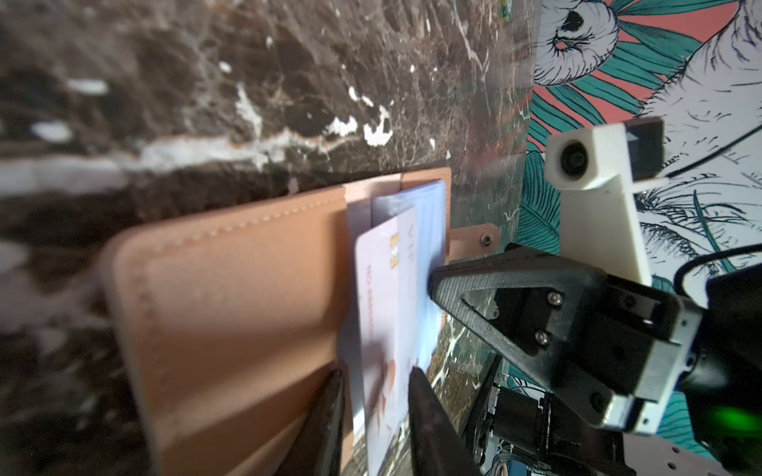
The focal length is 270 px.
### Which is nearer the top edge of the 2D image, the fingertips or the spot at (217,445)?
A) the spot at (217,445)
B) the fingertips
B)

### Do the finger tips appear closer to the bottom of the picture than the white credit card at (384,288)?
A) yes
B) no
A)

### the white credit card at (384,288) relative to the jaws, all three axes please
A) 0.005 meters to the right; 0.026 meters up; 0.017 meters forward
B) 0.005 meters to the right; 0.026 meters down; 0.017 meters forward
A)

